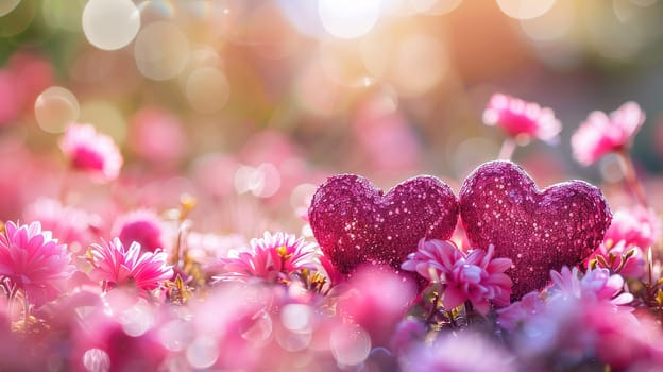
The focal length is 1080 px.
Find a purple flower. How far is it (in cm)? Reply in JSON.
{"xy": [607, 133], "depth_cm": 47.9}
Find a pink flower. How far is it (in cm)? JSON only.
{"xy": [463, 273], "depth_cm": 33.2}
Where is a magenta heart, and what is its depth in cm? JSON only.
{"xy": [531, 221], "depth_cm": 36.2}
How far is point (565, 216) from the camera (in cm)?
36.0
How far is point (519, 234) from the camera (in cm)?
36.3
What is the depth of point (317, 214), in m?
0.37
